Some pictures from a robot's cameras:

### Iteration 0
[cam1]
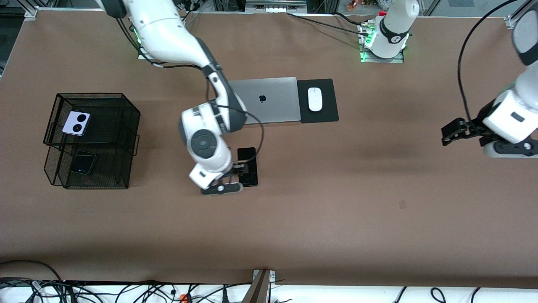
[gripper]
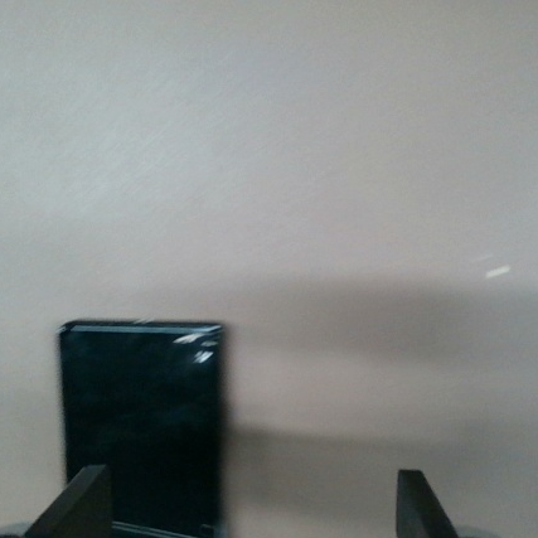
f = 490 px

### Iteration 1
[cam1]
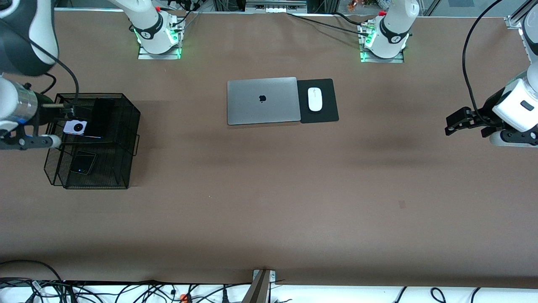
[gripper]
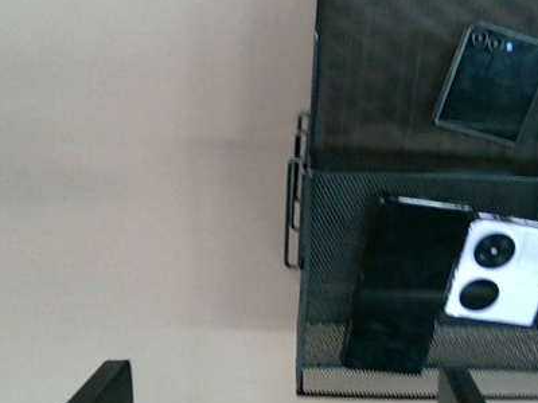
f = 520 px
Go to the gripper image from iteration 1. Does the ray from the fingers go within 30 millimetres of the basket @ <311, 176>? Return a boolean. false
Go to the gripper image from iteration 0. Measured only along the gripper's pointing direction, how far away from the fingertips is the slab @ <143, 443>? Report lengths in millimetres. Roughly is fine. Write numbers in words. sixty-three millimetres
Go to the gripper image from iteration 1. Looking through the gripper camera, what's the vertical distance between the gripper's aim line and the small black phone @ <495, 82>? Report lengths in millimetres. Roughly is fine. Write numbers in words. up by one hundred fourteen millimetres
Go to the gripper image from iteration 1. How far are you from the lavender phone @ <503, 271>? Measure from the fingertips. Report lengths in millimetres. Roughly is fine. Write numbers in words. two hundred seventy-eight millimetres
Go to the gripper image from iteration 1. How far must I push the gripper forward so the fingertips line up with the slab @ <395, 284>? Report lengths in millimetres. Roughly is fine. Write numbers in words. two hundred thirty-two millimetres
